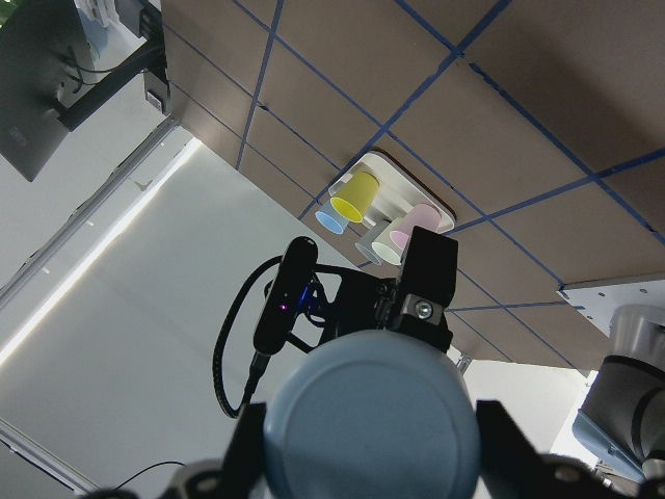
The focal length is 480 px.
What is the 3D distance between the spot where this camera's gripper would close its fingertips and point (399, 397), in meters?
0.041

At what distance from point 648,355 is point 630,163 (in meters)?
0.327

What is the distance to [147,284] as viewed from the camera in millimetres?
2364

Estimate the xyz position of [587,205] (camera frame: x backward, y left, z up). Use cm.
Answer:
(-67.3, -35.3, 6.2)

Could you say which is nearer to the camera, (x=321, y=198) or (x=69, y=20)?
(x=69, y=20)

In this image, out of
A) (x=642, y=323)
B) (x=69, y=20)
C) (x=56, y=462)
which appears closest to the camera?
(x=642, y=323)

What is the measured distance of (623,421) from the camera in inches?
26.64

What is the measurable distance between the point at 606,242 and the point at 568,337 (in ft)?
1.294

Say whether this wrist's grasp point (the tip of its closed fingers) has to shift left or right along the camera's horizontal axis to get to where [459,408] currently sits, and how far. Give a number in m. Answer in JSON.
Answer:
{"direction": "right", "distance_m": 0.020}

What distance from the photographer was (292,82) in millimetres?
876

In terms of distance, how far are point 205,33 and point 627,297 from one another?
34.63 inches

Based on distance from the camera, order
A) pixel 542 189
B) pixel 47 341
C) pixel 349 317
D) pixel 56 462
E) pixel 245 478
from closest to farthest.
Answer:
pixel 245 478, pixel 349 317, pixel 542 189, pixel 56 462, pixel 47 341

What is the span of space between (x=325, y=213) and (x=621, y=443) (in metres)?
0.691

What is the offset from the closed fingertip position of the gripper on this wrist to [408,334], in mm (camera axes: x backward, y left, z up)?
(-27, -17, 25)

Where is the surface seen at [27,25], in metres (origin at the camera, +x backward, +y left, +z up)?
(-0.891, 0.571, 0.417)

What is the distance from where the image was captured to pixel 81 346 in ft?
7.462

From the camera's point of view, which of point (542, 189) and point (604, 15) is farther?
point (542, 189)

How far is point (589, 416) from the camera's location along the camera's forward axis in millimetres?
723

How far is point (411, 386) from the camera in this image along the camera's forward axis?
126 mm

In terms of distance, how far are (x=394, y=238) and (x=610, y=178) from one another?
41.6 centimetres

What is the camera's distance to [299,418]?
0.408ft

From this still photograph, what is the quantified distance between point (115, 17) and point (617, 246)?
1271 mm

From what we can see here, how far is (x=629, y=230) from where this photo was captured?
0.662 m

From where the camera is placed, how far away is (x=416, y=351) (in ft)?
0.428

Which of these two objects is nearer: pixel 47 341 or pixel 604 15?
pixel 604 15

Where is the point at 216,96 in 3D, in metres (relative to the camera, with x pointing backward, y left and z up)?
(-1.126, 0.275, 0.358)

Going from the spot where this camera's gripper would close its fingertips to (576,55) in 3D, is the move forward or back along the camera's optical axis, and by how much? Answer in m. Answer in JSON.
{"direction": "forward", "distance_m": 0.341}
